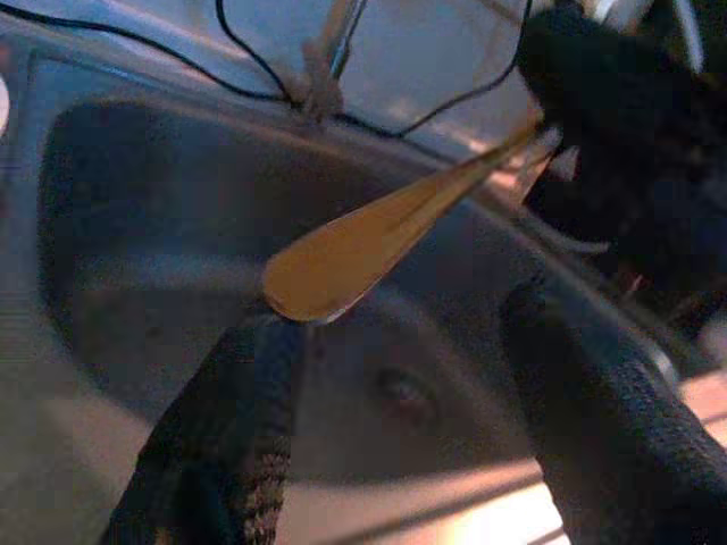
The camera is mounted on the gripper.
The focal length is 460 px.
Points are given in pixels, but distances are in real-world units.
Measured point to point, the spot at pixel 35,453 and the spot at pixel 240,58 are 0.420 m apart.
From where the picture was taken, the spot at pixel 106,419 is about 0.130 m away.
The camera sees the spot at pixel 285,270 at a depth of 0.088 m.
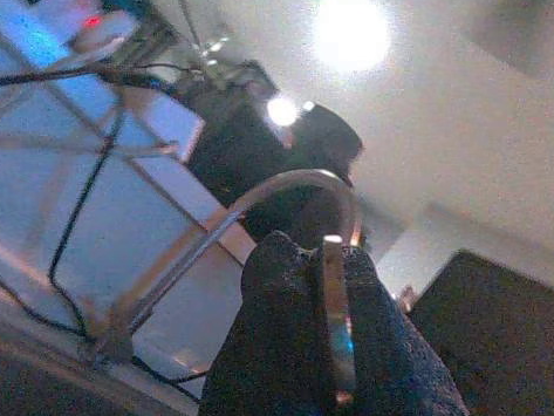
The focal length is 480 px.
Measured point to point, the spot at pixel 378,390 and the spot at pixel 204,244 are 0.470 m apart.
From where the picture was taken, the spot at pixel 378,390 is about 0.061 m away.
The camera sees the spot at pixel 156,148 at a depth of 0.496 m.
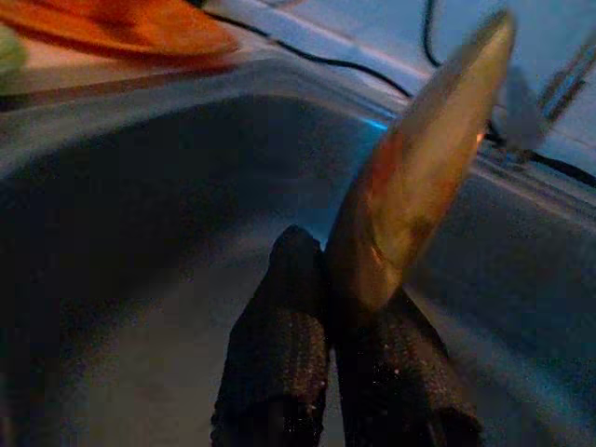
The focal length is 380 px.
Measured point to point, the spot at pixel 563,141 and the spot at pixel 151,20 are 0.405 m apart.
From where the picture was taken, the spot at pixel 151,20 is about 0.317 m away.
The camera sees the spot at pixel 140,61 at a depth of 0.264 m.
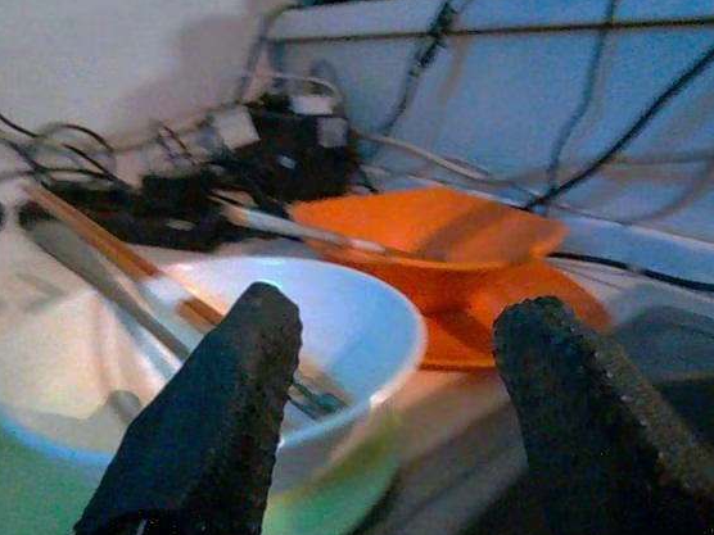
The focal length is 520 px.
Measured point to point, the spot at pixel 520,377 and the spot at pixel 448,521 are 0.137 m apart.
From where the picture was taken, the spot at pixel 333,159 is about 0.652 m away.
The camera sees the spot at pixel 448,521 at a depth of 0.202 m.
